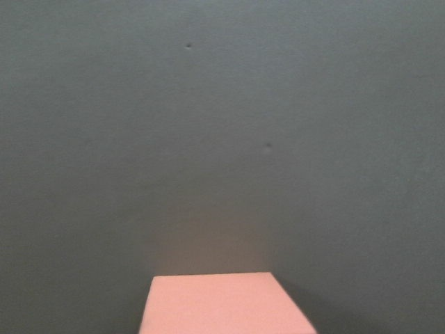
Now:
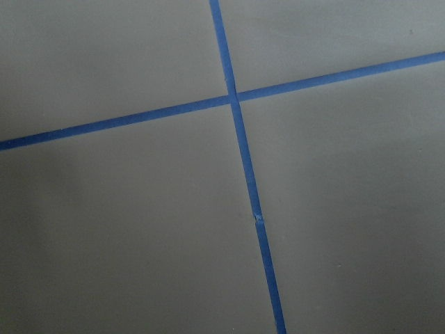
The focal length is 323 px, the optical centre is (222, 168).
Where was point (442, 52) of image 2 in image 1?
out of view
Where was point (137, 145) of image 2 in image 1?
out of view
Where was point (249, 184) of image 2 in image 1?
out of view
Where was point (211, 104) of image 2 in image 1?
out of view
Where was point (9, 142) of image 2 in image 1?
out of view
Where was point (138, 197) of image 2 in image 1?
out of view
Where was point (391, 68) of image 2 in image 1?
out of view
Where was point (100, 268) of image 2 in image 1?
out of view
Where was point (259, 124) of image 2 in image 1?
out of view
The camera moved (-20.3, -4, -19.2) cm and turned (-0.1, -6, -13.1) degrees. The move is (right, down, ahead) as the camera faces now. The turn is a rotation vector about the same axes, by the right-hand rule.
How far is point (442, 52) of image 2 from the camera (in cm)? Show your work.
Same point in image 1: out of view, so can't triangulate
Estimated depth ~ 35.1 cm
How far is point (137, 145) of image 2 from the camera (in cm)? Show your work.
Same point in image 1: out of view, so can't triangulate
Estimated depth ~ 35.1 cm
